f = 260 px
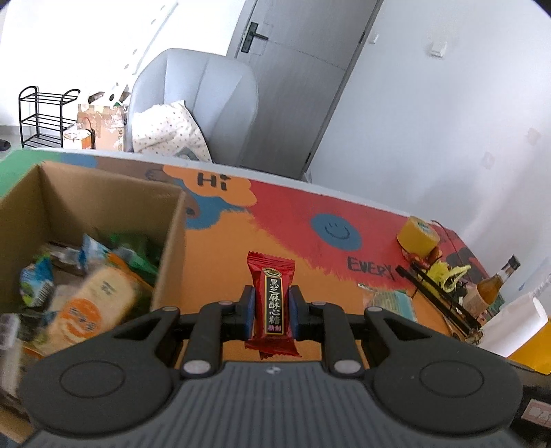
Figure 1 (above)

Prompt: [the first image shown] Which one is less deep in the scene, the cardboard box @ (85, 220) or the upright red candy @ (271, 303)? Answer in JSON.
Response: {"answer": "upright red candy"}

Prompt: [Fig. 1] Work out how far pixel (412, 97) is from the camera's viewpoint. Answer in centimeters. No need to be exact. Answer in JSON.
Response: {"answer_cm": 98}

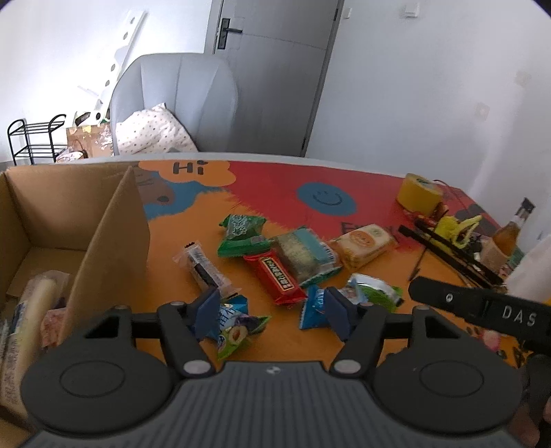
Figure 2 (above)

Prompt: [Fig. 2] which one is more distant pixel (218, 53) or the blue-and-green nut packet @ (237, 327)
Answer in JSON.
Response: {"answer": "pixel (218, 53)"}

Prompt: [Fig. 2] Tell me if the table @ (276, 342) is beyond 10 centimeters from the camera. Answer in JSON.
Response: {"answer": true}

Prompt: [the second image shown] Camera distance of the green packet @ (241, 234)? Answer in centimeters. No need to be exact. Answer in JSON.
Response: {"answer_cm": 25}

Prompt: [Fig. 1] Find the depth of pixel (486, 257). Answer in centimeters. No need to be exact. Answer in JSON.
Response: {"answer_cm": 59}

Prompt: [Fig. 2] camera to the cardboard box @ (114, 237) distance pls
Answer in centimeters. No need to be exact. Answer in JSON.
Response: {"answer_cm": 14}

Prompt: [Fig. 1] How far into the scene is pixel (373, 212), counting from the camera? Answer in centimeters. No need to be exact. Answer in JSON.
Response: {"answer_cm": 53}

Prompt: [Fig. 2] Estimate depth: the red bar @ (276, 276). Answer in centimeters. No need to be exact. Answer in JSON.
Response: {"answer_cm": 23}

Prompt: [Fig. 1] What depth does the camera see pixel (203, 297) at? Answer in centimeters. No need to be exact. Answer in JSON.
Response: {"answer_cm": 25}

